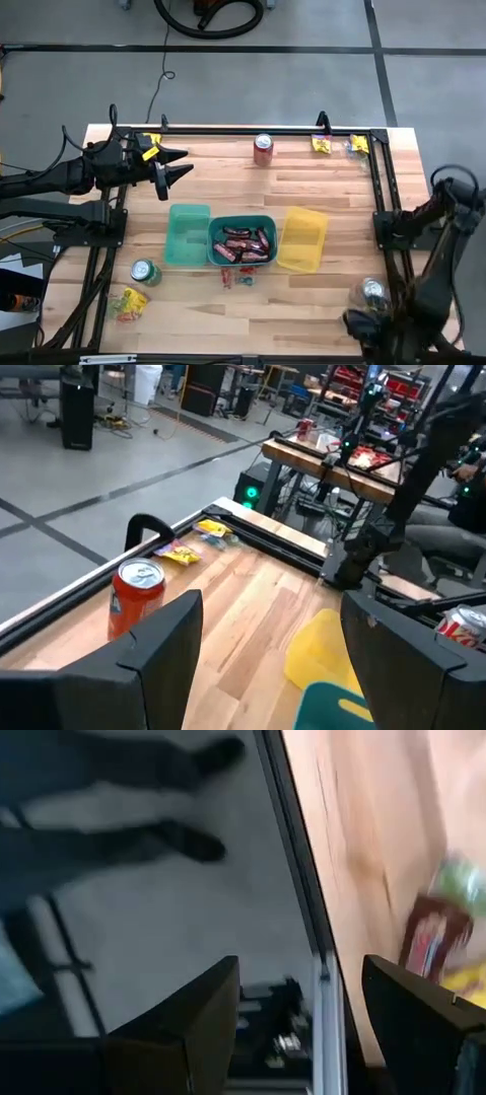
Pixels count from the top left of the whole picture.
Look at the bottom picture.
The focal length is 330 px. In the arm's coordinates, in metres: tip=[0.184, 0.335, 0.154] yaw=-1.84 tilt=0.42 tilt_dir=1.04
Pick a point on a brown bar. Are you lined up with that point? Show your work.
Brown bar: at (430, 937)
Where the gripper would land: (371, 889)
Offset right in the picture ≈ 0.044 m
Offset up in the picture ≈ -0.033 m
Picture right, in the arm's axes = (cos(yaw), sin(yaw)) = (cos(-1.84), sin(-1.84)) = (-0.266, -0.964)
Picture up, in the arm's axes = (-sin(yaw), cos(yaw)) = (0.964, -0.266)
Move = offset right × picture right + offset up × picture up = 0.044 × (-0.266, -0.964) + (-0.033) × (0.964, -0.266) = (-0.044, -0.034) m
Target = tip + move = (0.184, 0.335) + (-0.044, -0.034) = (0.140, 0.301) m
Distance to move = √((-0.044)² + (-0.034)²) = 0.056 m
Lined up (within 0.02 m)? 0.056 ≥ 0.02, so no
